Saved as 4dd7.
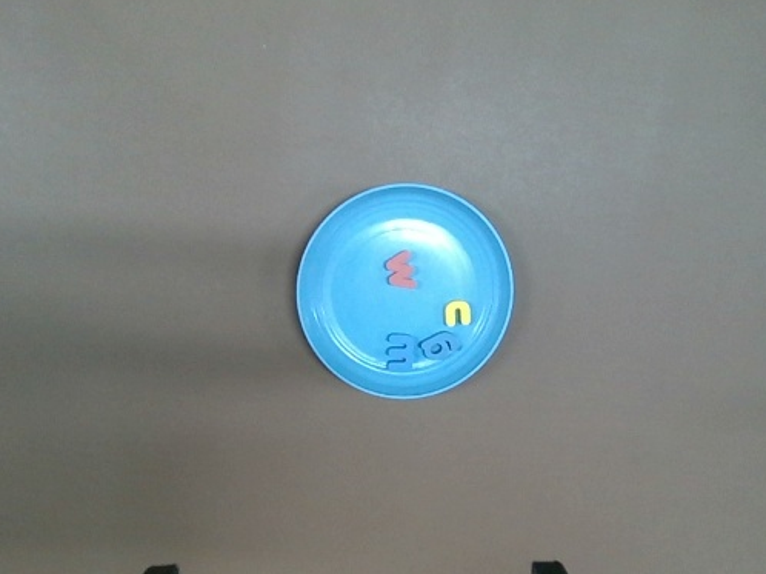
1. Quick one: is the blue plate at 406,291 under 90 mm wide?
no
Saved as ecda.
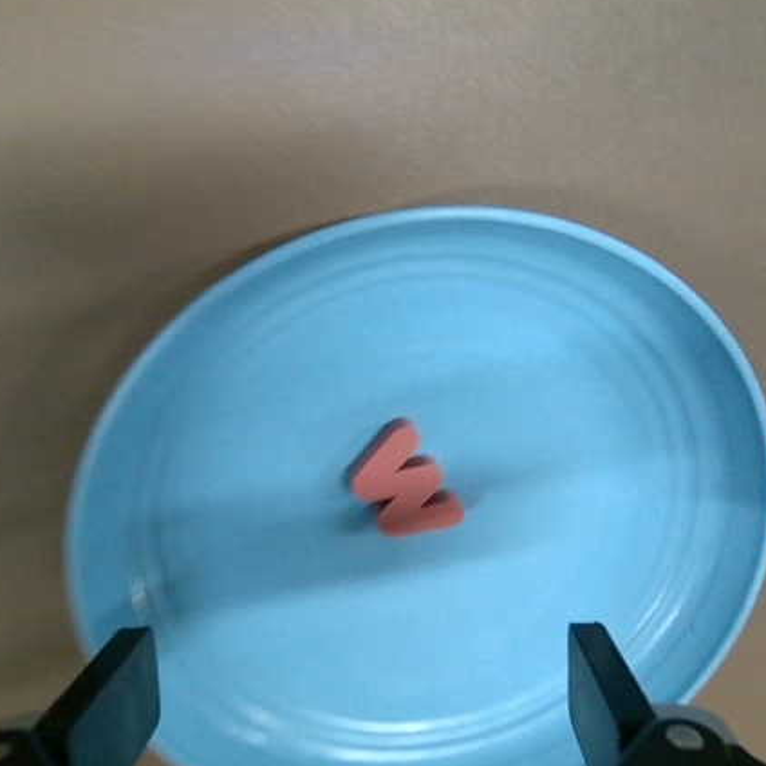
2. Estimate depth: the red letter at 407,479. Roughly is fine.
Maybe 198 mm.
